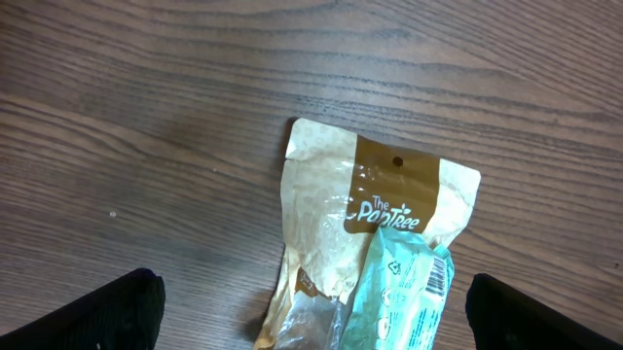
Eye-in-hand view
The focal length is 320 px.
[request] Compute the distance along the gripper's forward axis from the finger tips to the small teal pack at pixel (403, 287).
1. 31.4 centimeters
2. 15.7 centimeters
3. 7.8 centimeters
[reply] 3.
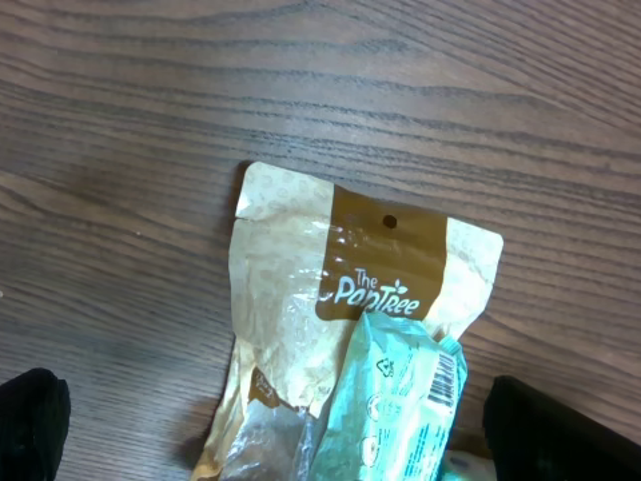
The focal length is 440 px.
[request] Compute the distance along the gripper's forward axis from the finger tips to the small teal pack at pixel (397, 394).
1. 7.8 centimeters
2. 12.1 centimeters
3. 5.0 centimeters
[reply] 1.
